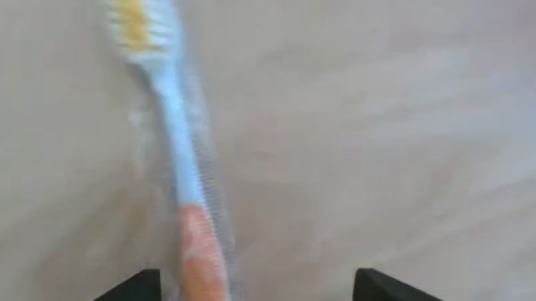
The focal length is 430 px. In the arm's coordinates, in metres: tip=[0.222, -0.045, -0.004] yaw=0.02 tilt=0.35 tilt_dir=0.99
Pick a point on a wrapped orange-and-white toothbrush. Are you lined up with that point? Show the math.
Wrapped orange-and-white toothbrush: pixel (186, 192)
Where the gripper would land: (246, 274)
Error right in the picture ≈ -0.017 m
Error up in the picture ≈ 0.023 m
Picture right, in the arm's axes = (cos(yaw), sin(yaw)) = (cos(0.02), sin(0.02)) = (1.000, 0.020)
Picture up, in the arm's axes = (-sin(yaw), cos(yaw)) = (-0.020, 1.000)
Move = error right × picture right + error up × picture up = -0.017 × (1.000, 0.020) + 0.023 × (-0.020, 1.000) = (-0.017, 0.023) m
New position = tip + move = (0.222, -0.045) + (-0.017, 0.023) = (0.205, -0.022) m
Length of the move = √((-0.017)² + 0.023²) = 0.029 m
Lined up (within 0.02 m)? 0.029 ≥ 0.02, so no
